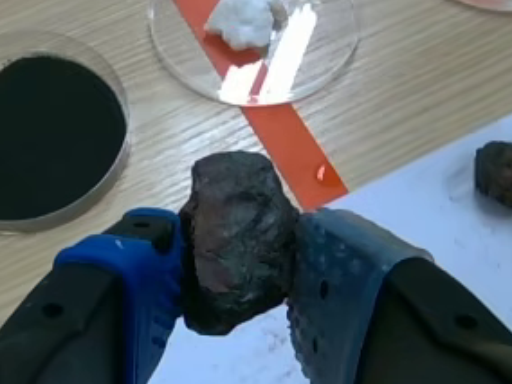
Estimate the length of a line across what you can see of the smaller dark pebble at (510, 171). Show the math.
Real span ~ 2.5 cm
Edges: (510, 143), (510, 208)
Apparent span = 208 - 143 = 65 px
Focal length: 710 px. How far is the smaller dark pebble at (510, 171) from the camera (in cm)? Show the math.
Distance = focal length * real span / apparent span = 710 * 2.5 / 65 = 27.3 cm
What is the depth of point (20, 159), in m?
0.29
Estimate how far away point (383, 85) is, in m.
0.30
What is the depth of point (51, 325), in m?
0.10
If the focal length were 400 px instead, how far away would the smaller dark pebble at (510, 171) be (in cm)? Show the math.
Distance = focal length * real span / apparent span = 400 * 2.5 / 65 = 15.4 cm
